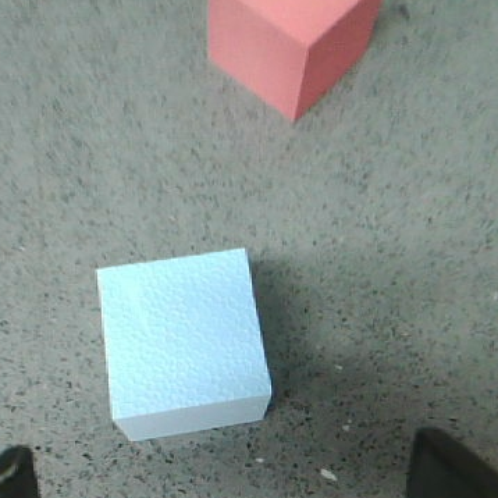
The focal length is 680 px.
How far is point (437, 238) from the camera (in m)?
0.341
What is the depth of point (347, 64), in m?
0.366
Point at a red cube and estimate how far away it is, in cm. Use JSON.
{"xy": [291, 38], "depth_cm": 31.0}
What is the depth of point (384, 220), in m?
0.344
